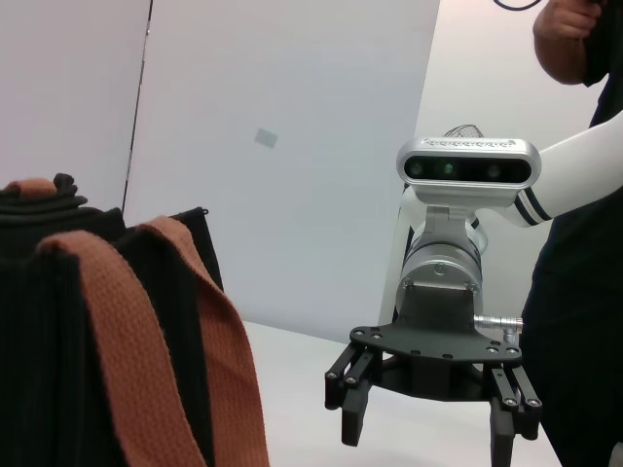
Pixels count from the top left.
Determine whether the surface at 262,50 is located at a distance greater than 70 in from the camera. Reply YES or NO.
NO
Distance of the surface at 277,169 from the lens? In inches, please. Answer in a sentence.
The surface at 277,169 lies at roughly 32.8 in from the camera.
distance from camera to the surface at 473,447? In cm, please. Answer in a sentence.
In this image, the depth of the surface at 473,447 is roughly 57.3 cm.
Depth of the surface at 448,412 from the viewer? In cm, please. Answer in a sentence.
From where the picture was taken, the surface at 448,412 is about 64.6 cm away.
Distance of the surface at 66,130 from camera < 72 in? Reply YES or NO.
YES
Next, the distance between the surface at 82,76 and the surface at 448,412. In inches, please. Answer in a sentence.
The real-world distance between the surface at 82,76 and the surface at 448,412 is approximately 23.0 in.
